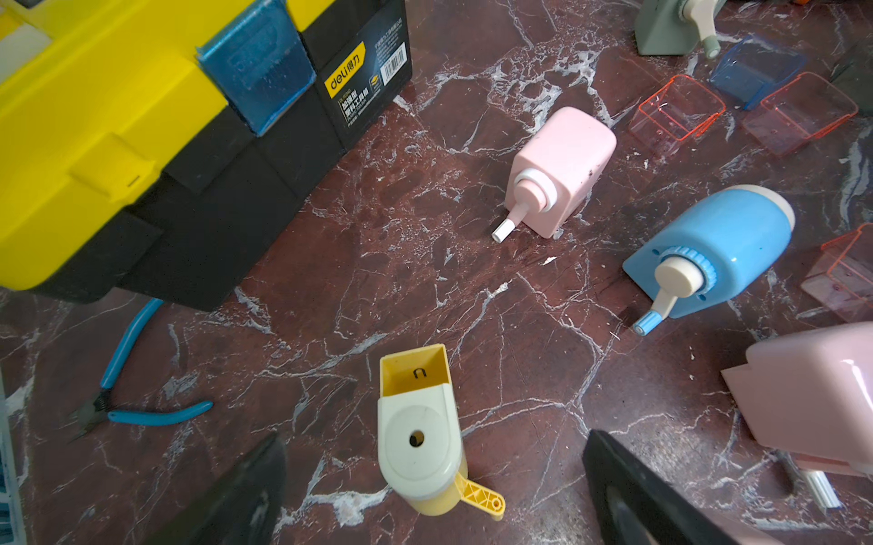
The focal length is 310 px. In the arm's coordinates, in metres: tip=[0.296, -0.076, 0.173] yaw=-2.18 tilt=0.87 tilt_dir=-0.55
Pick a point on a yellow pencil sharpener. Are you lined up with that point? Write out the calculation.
Yellow pencil sharpener: pixel (419, 414)
Spot straight below the gripper: (446, 428)
Error right in the picture ≈ -0.015 m
Error up in the picture ≈ 0.006 m
Picture right, in the arm's axes = (cos(yaw), sin(yaw)) = (cos(-2.18), sin(-2.18)) = (-0.572, -0.820)
Picture up, in the arm's axes = (-sin(yaw), cos(yaw)) = (0.820, -0.572)
Move = error right × picture right + error up × picture up = -0.015 × (-0.572, -0.820) + 0.006 × (0.820, -0.572) = (0.013, 0.009) m
Target = tip + move = (0.296, -0.076) + (0.013, 0.009) = (0.309, -0.067) m
Length of the move = √(0.013² + 0.009²) = 0.016 m
Lined up (within 0.02 m)? 0.016 < 0.02, so yes
